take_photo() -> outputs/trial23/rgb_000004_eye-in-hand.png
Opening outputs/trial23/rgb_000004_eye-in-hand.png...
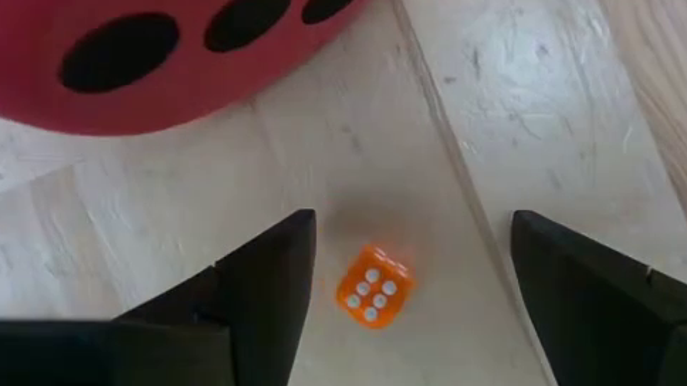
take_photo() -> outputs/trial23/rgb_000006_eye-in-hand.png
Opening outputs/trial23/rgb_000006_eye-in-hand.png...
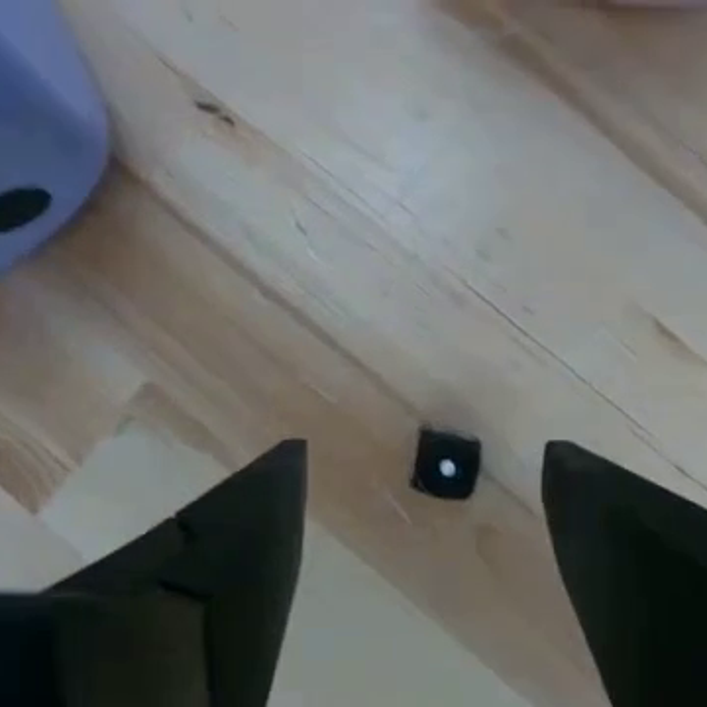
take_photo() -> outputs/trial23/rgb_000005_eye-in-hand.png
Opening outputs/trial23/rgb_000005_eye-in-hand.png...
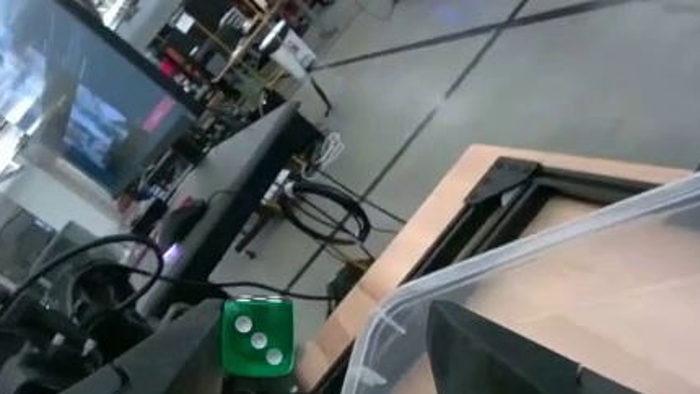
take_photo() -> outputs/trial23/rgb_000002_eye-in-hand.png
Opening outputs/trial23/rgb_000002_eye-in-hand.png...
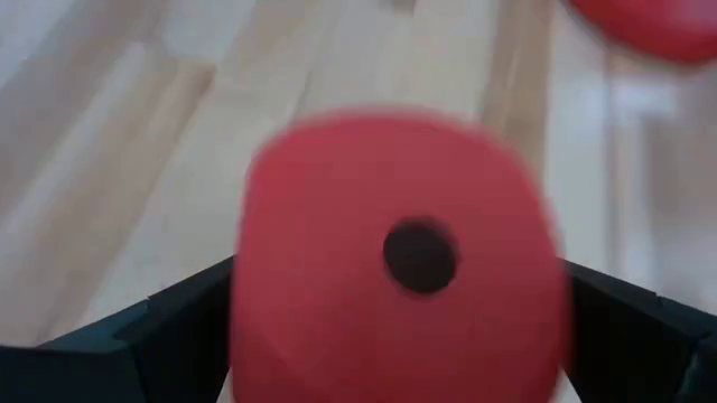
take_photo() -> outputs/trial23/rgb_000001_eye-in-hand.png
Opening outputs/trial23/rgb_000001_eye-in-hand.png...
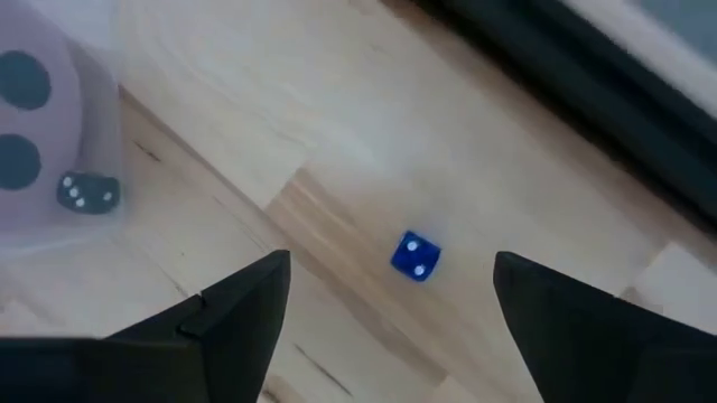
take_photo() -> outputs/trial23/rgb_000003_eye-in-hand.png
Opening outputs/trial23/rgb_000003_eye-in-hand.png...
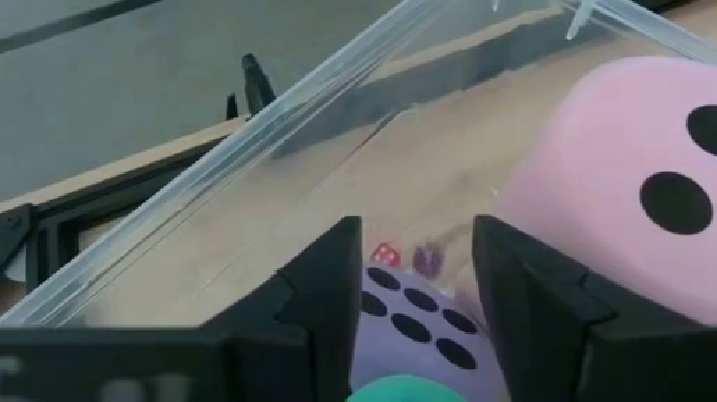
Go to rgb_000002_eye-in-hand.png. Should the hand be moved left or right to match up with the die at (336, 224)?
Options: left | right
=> left
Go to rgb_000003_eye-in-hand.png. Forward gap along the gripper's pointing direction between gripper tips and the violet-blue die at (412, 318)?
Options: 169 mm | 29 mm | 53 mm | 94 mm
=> 53 mm
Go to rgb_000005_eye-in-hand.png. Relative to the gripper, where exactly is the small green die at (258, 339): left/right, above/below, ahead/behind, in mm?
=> 14 mm to the left, 2 mm down and 4 mm back.
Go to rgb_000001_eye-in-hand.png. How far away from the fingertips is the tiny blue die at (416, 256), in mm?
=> 15 mm.
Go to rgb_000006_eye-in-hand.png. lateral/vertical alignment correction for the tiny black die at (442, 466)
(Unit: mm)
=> 6 mm to the right and 15 mm down.
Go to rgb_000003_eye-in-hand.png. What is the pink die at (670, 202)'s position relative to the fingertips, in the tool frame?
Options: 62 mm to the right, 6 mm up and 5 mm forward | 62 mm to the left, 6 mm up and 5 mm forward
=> 62 mm to the right, 6 mm up and 5 mm forward
